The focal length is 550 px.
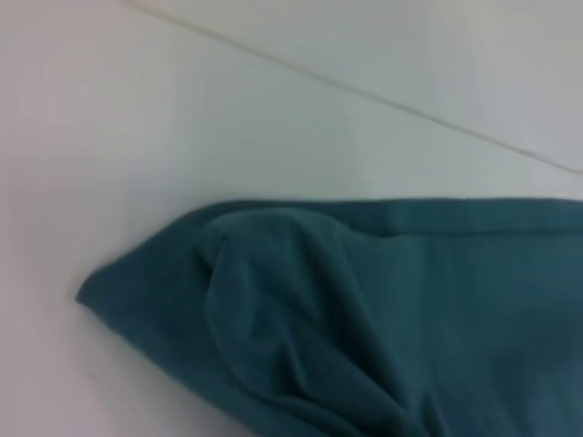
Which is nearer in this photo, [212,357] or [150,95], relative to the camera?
[212,357]

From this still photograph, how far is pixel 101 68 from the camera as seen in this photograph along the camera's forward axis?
0.256m

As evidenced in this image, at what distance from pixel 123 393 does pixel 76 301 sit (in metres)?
0.038

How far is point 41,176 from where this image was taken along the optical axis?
21.9 centimetres

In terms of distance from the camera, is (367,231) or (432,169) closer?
(367,231)

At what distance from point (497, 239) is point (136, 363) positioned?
0.262 metres

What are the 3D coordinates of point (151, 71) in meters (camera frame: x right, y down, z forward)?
(-0.065, -0.073, 0.271)

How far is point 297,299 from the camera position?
0.846ft

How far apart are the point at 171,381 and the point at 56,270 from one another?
6.0 centimetres

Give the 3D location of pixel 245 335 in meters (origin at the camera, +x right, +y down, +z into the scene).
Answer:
(-0.017, 0.048, 0.235)

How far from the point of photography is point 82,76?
0.248m

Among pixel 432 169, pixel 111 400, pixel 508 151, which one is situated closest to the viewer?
pixel 111 400

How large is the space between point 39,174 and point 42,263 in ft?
0.123

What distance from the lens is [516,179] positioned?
1.398 ft

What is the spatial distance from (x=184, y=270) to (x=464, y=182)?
22.9 centimetres

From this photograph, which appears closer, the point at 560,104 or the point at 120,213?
the point at 120,213

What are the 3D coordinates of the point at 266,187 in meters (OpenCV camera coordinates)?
(-0.010, -0.018, 0.280)

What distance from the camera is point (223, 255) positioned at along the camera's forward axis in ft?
0.798

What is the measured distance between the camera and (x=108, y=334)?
0.207m

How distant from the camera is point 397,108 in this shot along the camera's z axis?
0.378m

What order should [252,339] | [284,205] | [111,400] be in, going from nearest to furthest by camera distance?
[111,400]
[252,339]
[284,205]

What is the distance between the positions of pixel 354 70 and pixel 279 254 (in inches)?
6.56

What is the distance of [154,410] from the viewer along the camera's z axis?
0.671ft
